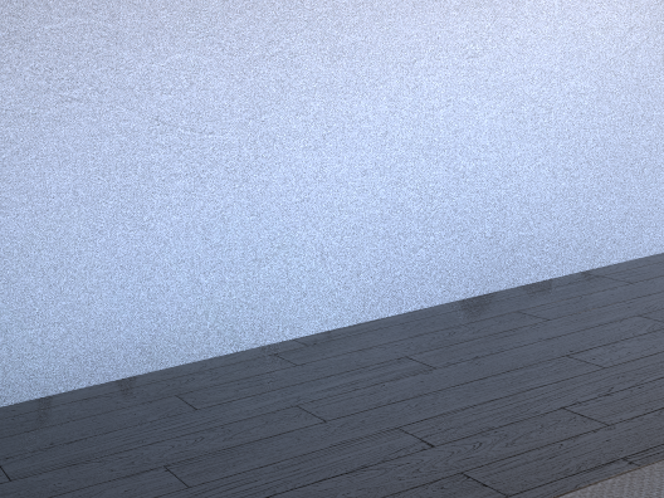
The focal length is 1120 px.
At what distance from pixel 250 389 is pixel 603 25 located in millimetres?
1708

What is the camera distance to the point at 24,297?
2.83m

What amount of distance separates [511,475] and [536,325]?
107cm

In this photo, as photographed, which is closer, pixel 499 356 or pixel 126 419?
pixel 126 419

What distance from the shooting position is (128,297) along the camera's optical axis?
295 centimetres

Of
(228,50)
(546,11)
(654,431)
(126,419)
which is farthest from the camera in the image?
(546,11)

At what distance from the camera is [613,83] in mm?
3621

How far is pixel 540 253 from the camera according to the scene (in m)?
3.56

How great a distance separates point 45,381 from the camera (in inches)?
113

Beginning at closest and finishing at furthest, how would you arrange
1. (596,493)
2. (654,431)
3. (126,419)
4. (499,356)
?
1. (596,493)
2. (654,431)
3. (126,419)
4. (499,356)

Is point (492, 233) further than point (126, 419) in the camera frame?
Yes

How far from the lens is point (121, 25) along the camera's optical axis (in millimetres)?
2866

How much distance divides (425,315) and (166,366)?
2.58ft

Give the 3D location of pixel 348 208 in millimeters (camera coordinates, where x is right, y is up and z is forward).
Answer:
(50, 116, 3225)

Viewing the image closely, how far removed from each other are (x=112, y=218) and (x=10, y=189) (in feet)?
0.87

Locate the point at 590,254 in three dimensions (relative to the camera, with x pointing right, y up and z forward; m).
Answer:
(0.85, -0.02, 3.66)

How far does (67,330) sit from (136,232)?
12.2 inches

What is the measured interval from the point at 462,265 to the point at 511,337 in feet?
1.67

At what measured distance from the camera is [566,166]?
357cm

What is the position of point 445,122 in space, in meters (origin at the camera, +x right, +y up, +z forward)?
(0.34, 0.37, 3.34)

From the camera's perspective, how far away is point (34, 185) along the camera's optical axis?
2807mm

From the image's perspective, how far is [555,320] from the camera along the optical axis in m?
3.09

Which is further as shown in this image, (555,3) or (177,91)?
(555,3)
